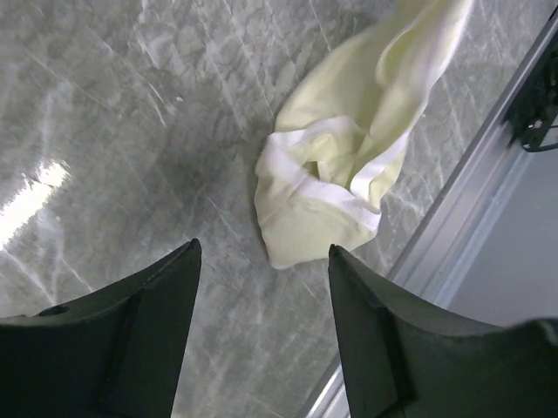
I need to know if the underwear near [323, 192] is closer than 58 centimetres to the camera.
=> Yes.
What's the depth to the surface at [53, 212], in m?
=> The range from the camera to the surface at [53, 212] is 0.217 metres.
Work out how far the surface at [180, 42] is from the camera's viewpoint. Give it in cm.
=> The distance from the camera to the surface at [180, 42] is 24.2 centimetres.
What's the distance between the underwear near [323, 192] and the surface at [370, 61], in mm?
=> A straight line from the underwear near [323, 192] to the surface at [370, 61] would be 127 millimetres long.
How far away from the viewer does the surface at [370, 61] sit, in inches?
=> The surface at [370, 61] appears at a camera distance of 10.9 inches.
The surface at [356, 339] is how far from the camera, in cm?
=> The estimated depth of the surface at [356, 339] from the camera is 9.7 centimetres.
